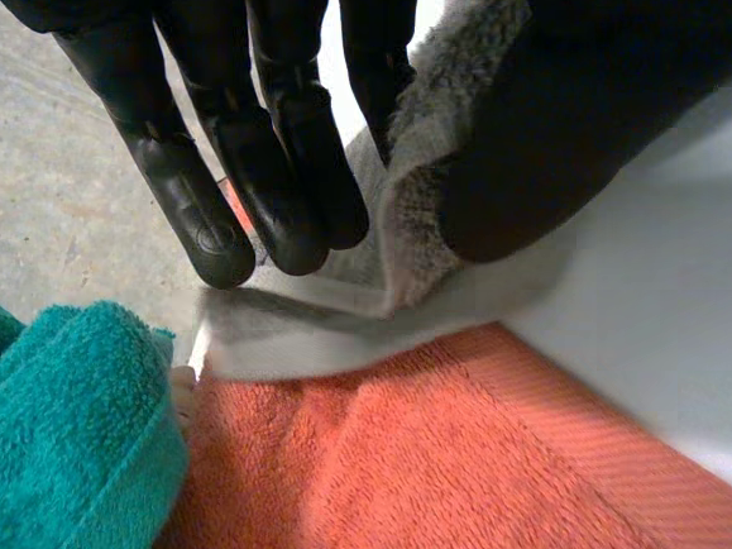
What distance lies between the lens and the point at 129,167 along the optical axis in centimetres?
51.2

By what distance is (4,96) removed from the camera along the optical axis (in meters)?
0.461

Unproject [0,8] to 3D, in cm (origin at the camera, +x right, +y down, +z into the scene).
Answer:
(-35.2, -25.7, 46.6)

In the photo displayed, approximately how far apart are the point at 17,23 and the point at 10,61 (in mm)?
40

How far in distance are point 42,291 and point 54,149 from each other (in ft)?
0.460

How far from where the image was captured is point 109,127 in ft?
1.659

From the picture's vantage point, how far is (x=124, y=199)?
1.667 ft

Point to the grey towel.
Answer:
(411, 208)

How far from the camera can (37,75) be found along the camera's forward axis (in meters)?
0.476

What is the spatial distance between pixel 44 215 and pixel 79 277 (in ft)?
0.221

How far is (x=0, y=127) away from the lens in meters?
0.458

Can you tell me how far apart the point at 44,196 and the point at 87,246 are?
0.060m

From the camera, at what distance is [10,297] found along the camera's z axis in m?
0.454

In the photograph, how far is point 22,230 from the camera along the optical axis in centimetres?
46.1

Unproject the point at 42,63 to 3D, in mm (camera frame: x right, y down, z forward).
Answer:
(-320, -208, 479)

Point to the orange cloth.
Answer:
(430, 461)
